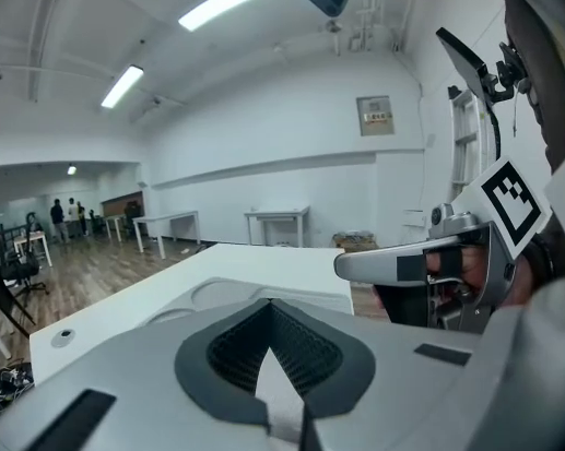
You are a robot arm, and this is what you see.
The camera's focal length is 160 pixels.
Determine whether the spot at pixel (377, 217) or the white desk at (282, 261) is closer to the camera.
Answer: The white desk at (282, 261).
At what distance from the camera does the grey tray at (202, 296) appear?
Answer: Approx. 0.24 meters.
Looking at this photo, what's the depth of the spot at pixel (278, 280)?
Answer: Approx. 0.46 meters.
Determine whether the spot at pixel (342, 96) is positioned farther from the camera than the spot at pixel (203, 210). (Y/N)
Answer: N.
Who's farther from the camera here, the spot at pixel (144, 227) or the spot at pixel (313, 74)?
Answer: The spot at pixel (144, 227).
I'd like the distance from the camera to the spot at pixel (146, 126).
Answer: Approx. 2.96 meters.
